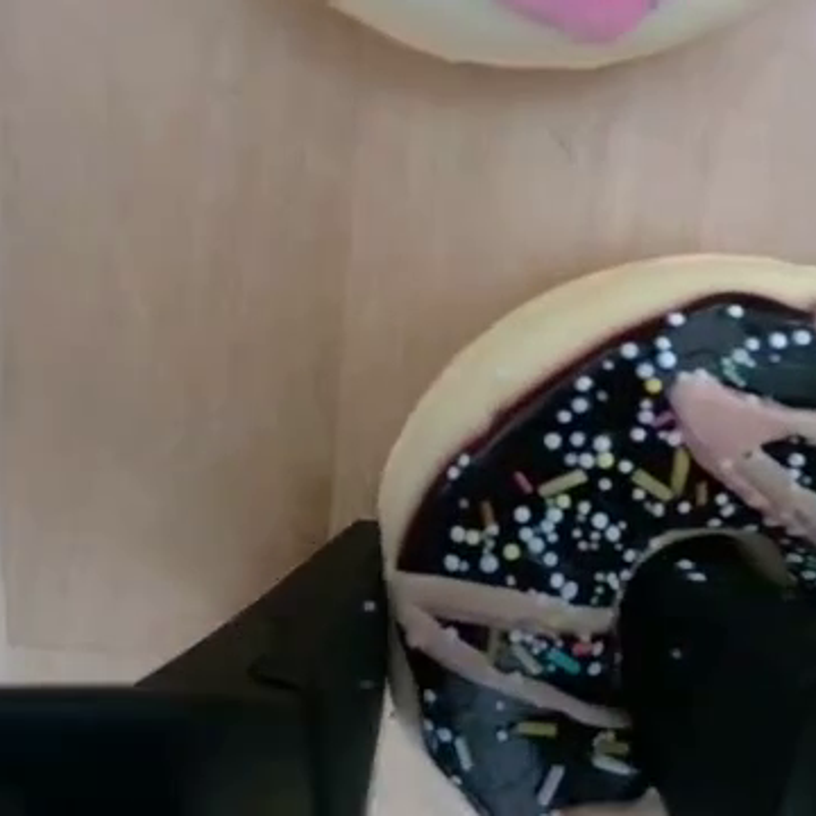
The left-right offset of the chocolate sprinkled donut located at 597,472 with respect to the end effector is 7 mm to the right.
In the tool frame, the up-or-down offset from the tool line to the chocolate sprinkled donut located at 597,472 is 24 mm up.
